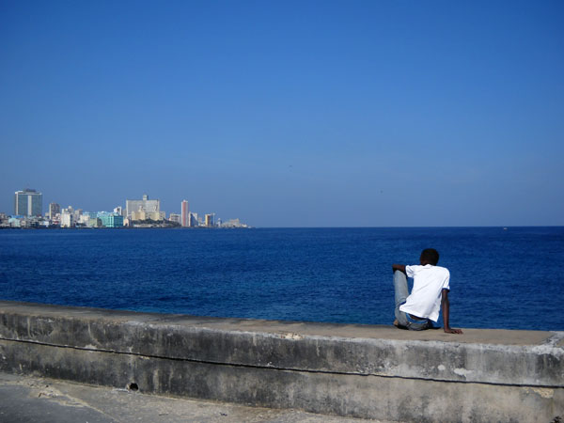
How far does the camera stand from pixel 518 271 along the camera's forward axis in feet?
165

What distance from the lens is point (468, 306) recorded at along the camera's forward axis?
1137 inches

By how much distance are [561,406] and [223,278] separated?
3915cm

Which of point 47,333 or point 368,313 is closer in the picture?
point 47,333

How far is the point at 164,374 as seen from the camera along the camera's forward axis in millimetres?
4555

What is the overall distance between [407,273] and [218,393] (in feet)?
6.60

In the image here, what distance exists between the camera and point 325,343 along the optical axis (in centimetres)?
413

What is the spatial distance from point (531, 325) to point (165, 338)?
23.6 m

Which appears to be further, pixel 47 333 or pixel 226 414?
pixel 47 333

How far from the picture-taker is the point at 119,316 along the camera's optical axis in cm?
502

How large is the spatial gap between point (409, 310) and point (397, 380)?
100 centimetres

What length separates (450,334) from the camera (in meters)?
4.39

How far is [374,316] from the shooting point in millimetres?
25406

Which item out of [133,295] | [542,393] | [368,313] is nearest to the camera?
[542,393]

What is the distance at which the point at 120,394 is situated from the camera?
459 centimetres

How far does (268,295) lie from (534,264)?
37.6 metres

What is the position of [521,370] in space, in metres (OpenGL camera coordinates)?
(1.64, -1.09, -3.71)

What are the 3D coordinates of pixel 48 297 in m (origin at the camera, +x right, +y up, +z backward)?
(-14.08, -5.18, -32.69)

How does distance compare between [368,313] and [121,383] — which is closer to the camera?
[121,383]

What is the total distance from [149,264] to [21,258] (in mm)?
18981

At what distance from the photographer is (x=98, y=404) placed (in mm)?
4379

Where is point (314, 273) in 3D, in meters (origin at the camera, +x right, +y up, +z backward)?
(2.78, -5.27, -46.41)

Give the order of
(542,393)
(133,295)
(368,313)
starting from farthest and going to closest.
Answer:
(133,295) → (368,313) → (542,393)
